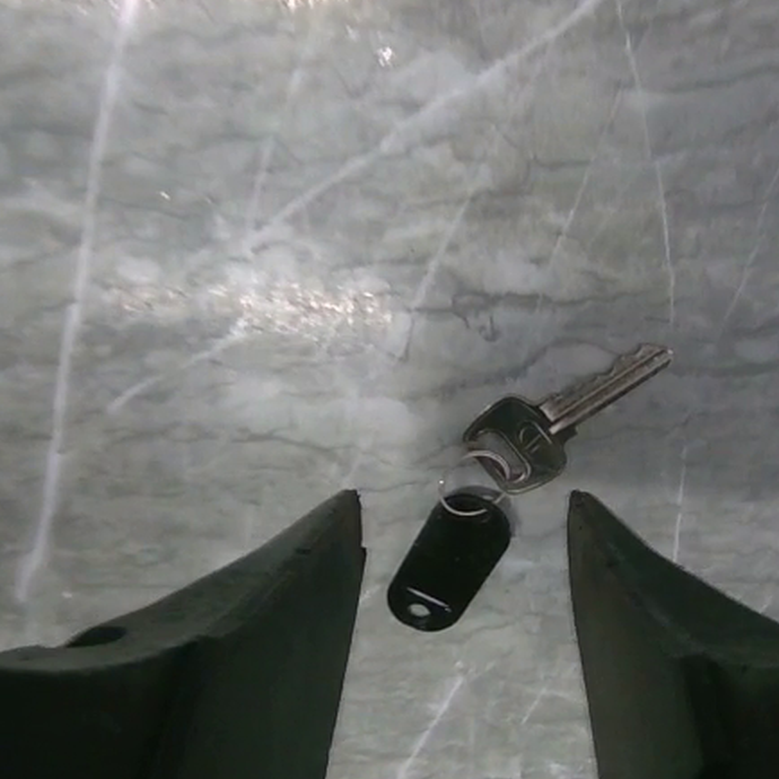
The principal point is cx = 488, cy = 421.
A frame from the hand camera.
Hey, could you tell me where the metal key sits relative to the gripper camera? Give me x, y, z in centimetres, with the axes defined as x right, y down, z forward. 1.9, -0.3, 16.9
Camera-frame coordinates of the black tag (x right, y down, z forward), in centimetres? -0.8, 3.5, 18.6
